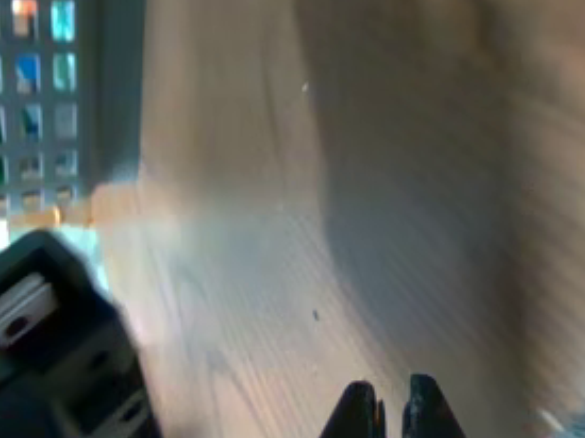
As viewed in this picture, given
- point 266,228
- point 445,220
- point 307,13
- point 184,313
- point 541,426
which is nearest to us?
point 541,426

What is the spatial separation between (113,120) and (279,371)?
31.7 centimetres

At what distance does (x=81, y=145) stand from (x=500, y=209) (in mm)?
441

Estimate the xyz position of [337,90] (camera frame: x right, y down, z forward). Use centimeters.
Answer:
(1.3, -3.8, 20.0)

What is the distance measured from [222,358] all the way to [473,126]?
0.240 metres

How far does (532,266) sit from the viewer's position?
0.407 feet

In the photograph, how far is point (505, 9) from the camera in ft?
0.412

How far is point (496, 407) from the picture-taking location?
0.454ft

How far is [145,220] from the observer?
54.6 centimetres

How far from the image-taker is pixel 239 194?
30.3cm

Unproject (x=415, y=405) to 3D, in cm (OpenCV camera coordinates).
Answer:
(1.5, 2.2, 8.3)

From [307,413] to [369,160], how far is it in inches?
4.02

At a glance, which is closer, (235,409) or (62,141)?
(235,409)

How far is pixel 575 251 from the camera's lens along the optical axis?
11.3 centimetres

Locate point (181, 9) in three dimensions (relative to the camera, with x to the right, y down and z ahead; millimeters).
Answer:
(-59, -115, 383)

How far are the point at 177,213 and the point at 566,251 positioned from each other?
0.336m

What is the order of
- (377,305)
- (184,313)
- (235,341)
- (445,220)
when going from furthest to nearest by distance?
(184,313) > (235,341) > (377,305) > (445,220)

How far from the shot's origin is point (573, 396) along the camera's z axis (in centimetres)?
11.6

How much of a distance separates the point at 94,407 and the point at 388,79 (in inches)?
4.49

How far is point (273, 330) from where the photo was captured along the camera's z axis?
10.68 inches

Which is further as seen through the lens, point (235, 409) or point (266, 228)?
point (235, 409)

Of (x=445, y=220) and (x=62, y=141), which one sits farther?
(x=62, y=141)

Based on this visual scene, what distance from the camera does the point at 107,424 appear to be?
0.191m
